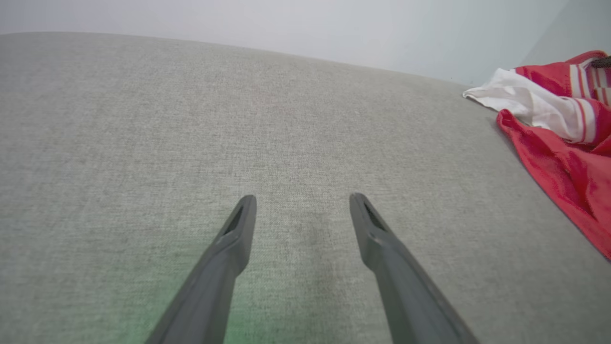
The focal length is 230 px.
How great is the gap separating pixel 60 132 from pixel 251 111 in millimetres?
128

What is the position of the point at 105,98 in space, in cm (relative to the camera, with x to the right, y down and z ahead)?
(-15.5, -5.3, 17.9)

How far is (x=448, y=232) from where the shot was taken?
0.149 meters

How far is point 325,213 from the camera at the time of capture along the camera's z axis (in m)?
0.141

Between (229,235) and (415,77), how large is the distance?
334 mm

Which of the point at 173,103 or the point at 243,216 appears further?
the point at 173,103

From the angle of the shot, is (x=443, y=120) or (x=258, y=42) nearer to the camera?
(x=443, y=120)

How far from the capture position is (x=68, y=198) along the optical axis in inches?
4.74

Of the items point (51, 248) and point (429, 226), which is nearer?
point (51, 248)

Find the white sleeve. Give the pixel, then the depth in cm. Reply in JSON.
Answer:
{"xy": [535, 102], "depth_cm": 26.8}

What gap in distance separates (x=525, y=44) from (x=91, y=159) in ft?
2.685

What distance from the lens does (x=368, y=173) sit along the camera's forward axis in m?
0.168

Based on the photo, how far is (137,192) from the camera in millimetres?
130

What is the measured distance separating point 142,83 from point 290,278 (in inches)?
7.94

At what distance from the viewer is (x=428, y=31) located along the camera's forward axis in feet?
1.561

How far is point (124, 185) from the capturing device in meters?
0.131

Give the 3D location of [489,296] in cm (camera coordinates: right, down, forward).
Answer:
(10.5, 7.4, 12.8)

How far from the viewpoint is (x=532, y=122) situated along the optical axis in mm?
274
